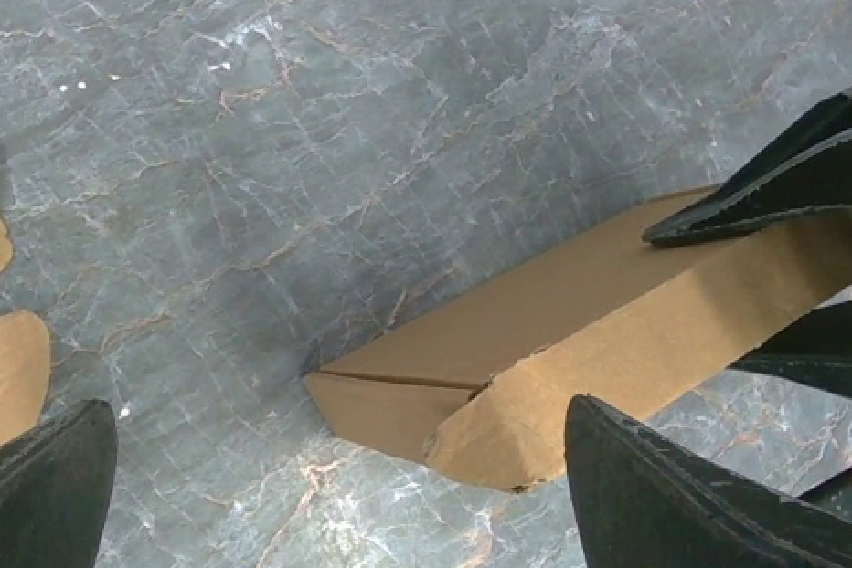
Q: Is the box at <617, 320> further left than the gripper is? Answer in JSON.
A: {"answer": false}
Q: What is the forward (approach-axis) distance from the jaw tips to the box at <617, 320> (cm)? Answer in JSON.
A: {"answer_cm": 6.3}
